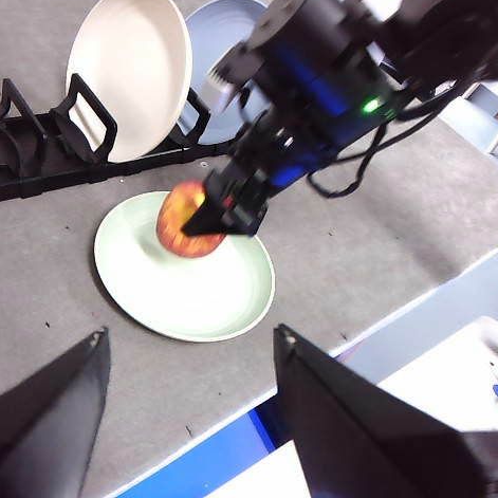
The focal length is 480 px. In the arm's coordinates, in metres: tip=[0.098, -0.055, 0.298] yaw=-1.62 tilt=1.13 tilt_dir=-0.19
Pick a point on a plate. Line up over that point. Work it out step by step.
Plate: at (211, 297)
Where the gripper would land: below the picture
Error right in the picture ≈ 0.105 m
Error up in the picture ≈ 0.248 m
Picture right, in the arm's axes = (cos(yaw), sin(yaw)) = (cos(-1.62), sin(-1.62)) = (-0.049, -0.999)
Picture up, in the arm's axes = (-sin(yaw), cos(yaw)) = (0.999, -0.049)
Move = error right · picture right + error up · picture up = 0.105 · (-0.049, -0.999) + 0.248 · (0.999, -0.049) = (0.243, -0.117) m
New position = tip + move = (0.098, -0.055) + (0.243, -0.117) = (0.341, -0.172) m
Distance to move = √(0.243² + (-0.117)²) = 0.270 m
Already lined up (within 0.02 m)? 0.270 ≥ 0.02, so no
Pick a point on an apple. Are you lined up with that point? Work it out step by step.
Apple: at (183, 201)
Where the gripper would land: below the picture
Error right in the picture ≈ 0.047 m
Error up in the picture ≈ 0.287 m
Picture right, in the arm's axes = (cos(yaw), sin(yaw)) = (cos(-1.62), sin(-1.62)) = (-0.049, -0.999)
Picture up, in the arm's axes = (-sin(yaw), cos(yaw)) = (0.999, -0.049)
Move = error right · picture right + error up · picture up = 0.047 · (-0.049, -0.999) + 0.287 · (0.999, -0.049) = (0.284, -0.061) m
New position = tip + move = (0.098, -0.055) + (0.284, -0.061) = (0.382, -0.116) m
Distance to move = √(0.284² + (-0.061)²) = 0.290 m
Lined up (within 0.02 m)? 0.290 ≥ 0.02, so no
